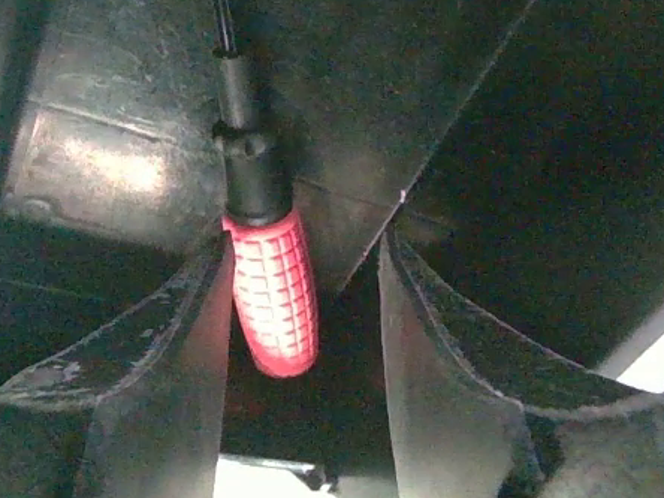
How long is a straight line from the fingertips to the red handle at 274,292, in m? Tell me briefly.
Straight-line range from the fingertips to the red handle at 274,292: 0.025 meters.
